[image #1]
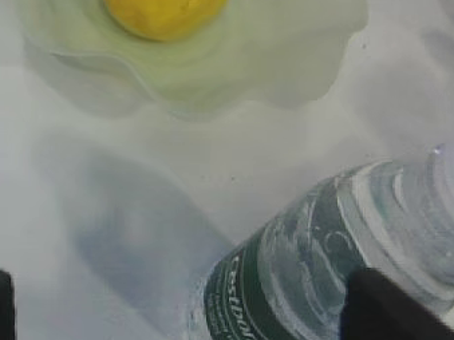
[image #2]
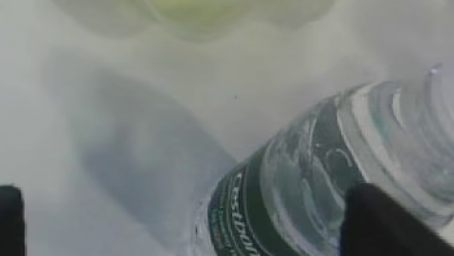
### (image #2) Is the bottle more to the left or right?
Right.

